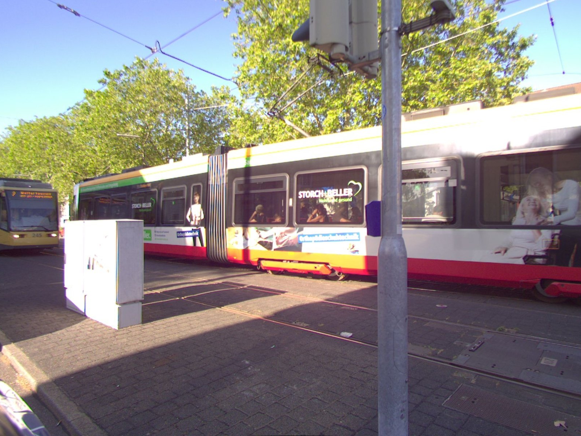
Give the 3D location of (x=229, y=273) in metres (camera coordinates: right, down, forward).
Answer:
(-1.62, 1.44, 9.66)

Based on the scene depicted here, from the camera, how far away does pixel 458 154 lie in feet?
21.3

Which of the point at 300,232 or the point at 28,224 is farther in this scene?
the point at 28,224

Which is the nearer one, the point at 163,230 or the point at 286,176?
the point at 286,176

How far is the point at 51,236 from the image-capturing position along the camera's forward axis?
16806 millimetres

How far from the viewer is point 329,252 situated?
7.94 metres

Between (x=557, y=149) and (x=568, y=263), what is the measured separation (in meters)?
1.72

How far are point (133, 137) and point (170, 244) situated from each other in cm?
2258

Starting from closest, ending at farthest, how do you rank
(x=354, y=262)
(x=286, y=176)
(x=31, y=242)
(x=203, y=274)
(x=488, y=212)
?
1. (x=488, y=212)
2. (x=354, y=262)
3. (x=286, y=176)
4. (x=203, y=274)
5. (x=31, y=242)

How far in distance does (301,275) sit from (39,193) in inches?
581

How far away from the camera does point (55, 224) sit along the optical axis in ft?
56.7

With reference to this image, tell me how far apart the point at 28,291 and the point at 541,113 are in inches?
399

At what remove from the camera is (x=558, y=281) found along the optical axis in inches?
219

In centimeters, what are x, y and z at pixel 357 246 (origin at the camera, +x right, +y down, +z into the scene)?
(139, 57, 755)

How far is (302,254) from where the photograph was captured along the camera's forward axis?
329 inches

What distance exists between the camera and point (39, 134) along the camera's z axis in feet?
131

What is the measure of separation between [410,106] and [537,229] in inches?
200

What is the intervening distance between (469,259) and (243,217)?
17.9ft

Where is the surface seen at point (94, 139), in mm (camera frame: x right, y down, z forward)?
(-15268, -5977, 28488)

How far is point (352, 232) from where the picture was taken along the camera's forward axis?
24.9 ft

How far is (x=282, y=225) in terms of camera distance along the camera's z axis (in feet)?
28.3

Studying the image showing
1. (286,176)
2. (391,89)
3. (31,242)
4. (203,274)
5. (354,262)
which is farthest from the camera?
(31,242)

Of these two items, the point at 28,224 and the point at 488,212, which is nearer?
the point at 488,212
